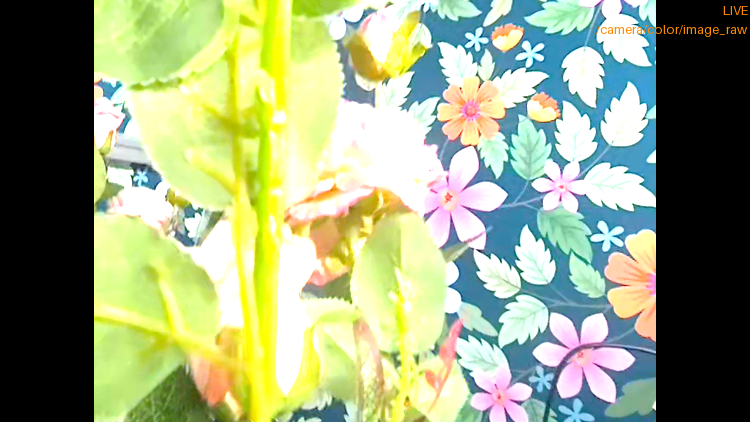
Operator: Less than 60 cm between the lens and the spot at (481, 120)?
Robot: Nope
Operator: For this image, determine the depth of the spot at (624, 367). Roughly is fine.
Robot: Approx. 75 cm
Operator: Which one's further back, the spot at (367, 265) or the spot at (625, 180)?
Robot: The spot at (625, 180)
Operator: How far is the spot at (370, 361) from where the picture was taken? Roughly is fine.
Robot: Approx. 20 cm
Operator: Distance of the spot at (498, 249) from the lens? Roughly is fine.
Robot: Approx. 80 cm
